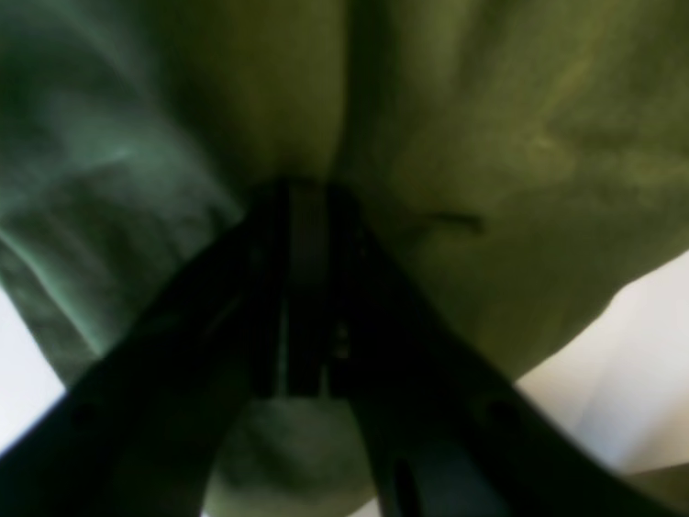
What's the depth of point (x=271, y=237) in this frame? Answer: 95 millimeters
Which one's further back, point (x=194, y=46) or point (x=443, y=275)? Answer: Point (x=443, y=275)
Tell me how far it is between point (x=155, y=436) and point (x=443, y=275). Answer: 92 millimeters
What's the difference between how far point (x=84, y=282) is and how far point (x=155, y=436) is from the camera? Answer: 41 millimeters
